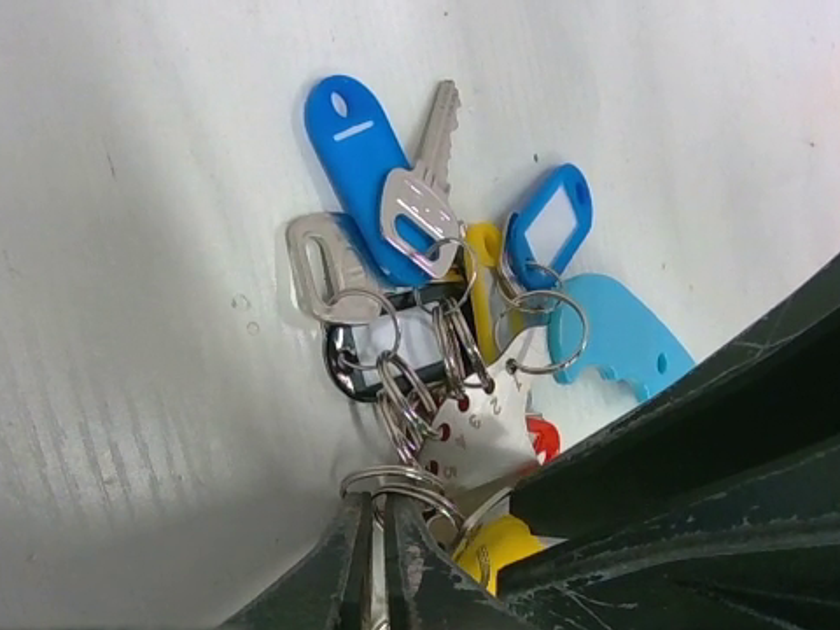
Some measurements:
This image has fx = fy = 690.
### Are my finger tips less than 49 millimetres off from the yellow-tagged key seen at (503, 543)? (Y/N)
Y

